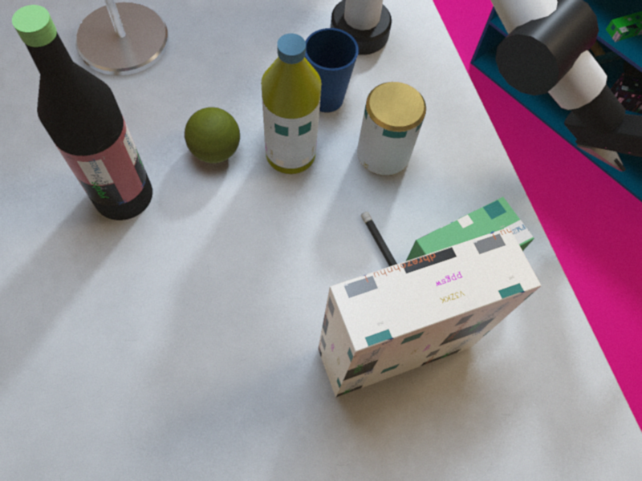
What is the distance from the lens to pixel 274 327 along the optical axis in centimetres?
69.9

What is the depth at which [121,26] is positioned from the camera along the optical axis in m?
0.837

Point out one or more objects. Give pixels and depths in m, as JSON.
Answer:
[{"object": "cup", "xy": [331, 55], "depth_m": 0.801}, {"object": "bottle", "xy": [290, 107], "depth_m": 0.657}, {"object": "box", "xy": [421, 309], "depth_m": 0.491}, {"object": "can", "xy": [390, 127], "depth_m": 0.696}]

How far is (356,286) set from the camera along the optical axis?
19.56 inches

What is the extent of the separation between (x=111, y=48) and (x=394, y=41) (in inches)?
16.36

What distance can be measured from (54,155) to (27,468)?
1.285ft

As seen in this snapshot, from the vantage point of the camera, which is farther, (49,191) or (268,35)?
(268,35)

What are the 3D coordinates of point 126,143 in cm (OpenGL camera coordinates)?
(-21.3, 10.6, -64.3)

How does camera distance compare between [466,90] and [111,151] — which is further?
[466,90]

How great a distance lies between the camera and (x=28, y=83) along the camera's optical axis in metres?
0.827

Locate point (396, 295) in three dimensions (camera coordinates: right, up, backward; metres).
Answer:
(0.064, -0.046, -0.495)

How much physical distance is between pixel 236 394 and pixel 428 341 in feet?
0.787

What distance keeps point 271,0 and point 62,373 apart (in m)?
0.620

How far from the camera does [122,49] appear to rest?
33.18 inches

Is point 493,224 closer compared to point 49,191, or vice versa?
point 493,224

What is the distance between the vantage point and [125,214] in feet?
2.411

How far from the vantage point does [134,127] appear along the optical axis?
80.6cm

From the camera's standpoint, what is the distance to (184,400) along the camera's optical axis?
0.658 metres
